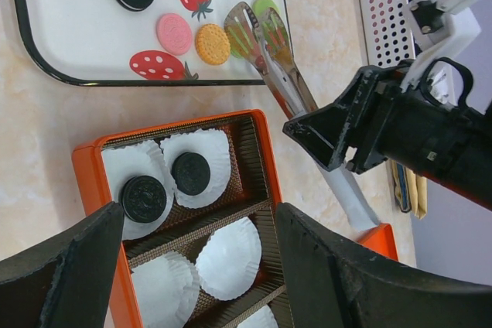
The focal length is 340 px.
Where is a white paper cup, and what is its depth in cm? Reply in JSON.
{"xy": [227, 261], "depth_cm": 39.2}
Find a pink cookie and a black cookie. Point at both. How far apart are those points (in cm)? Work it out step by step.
Pink cookie: at (172, 29), depth ≈ 36.6 cm
Black cookie: at (191, 170), depth ≈ 36.1 cm
Offset across the image ≈ 15.6 cm
Depth offset = 36.6 - 36.1 = 0.5 cm
Straight-line distance = √(offset across the image² + depth offset²) = √(15.6² + 0.5²) = 15.6 cm
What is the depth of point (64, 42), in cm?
29.8
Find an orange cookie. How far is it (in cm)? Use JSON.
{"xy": [212, 42], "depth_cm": 39.3}
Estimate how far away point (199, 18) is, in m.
0.395
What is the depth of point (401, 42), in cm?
59.8
